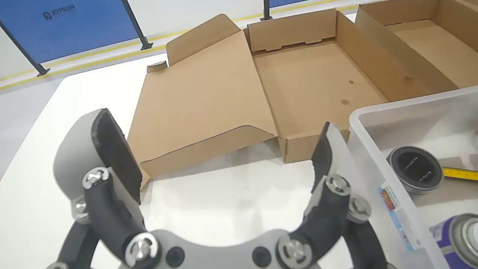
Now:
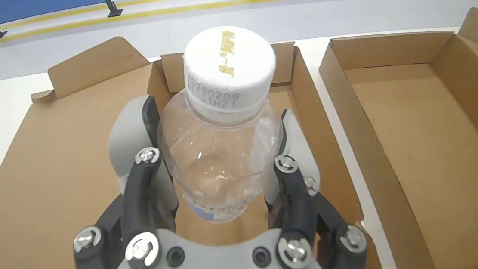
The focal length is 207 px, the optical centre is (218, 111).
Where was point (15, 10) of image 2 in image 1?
[59, 49]
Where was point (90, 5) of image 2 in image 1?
[125, 42]
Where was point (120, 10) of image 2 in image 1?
[150, 43]
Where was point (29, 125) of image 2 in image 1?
[150, 83]
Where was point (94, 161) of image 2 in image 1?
[222, 80]
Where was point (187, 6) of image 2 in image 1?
hidden
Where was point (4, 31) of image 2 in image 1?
[48, 68]
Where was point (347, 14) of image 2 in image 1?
hidden
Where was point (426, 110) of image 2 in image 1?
[434, 43]
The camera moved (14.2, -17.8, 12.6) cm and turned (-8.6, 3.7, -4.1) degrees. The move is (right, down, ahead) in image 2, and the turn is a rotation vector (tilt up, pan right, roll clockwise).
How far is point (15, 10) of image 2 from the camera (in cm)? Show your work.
Match in image 1: (59, 49)
Lens distortion: too large to triangulate
Depth: about 208.9 cm
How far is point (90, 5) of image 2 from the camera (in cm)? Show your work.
Match in image 1: (125, 42)
Lens distortion: too large to triangulate
Depth: about 213.6 cm
